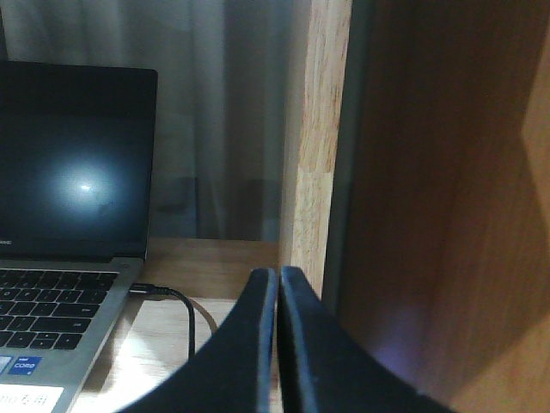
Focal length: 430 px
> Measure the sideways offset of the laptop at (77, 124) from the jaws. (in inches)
Left by 8.5 inches.
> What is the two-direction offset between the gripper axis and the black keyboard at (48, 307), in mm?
Left by 203 millimeters and down by 169 millimeters.
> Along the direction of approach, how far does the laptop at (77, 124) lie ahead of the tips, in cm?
38.0 centimeters.
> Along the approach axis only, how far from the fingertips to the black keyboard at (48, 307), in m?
0.230 meters.
